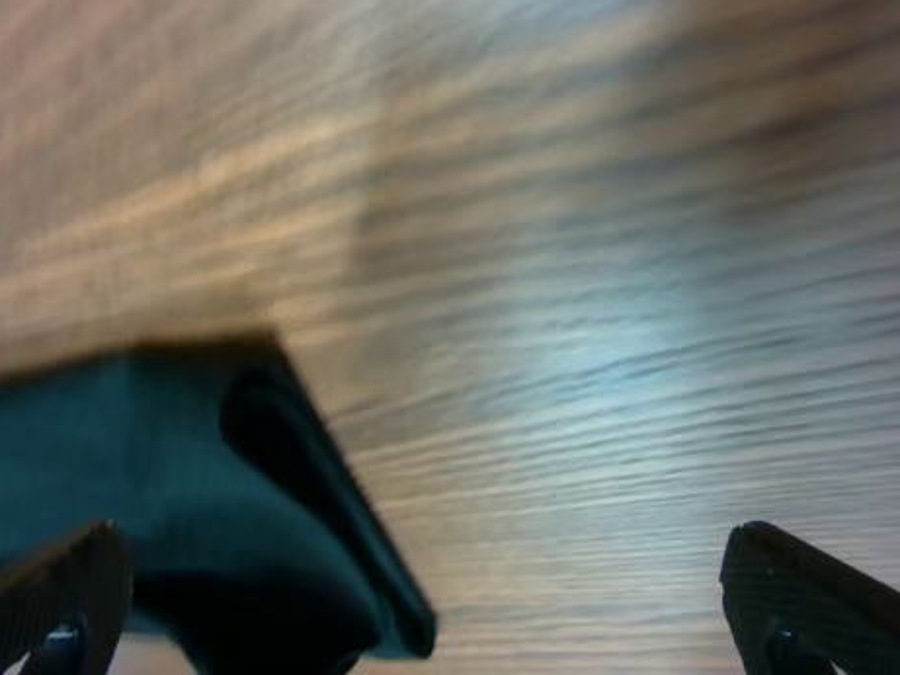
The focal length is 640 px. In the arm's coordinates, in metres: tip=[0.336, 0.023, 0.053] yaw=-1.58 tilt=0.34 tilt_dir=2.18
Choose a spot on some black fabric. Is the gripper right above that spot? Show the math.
Black fabric: pixel (164, 441)
Where the gripper would land: (504, 321)
Gap right in the image ≈ -0.107 m
Gap up in the image ≈ -0.071 m
Image right, in the arm's axes = (cos(yaw), sin(yaw)) = (cos(-1.58), sin(-1.58)) = (-0.009, -1.000)
Image up, in the arm's axes = (-sin(yaw), cos(yaw)) = (1.000, -0.009)
Move = gap right × image right + gap up × image up = -0.107 × (-0.009, -1.000) + (-0.071) × (1.000, -0.009) = (-0.070, 0.108) m
New position = tip + move = (0.336, 0.023) + (-0.070, 0.108) = (0.266, 0.131) m
Length of the move = √((-0.070)² + 0.108²) = 0.129 m
Lined up (within 0.02 m)? 0.129 ≥ 0.02, so no
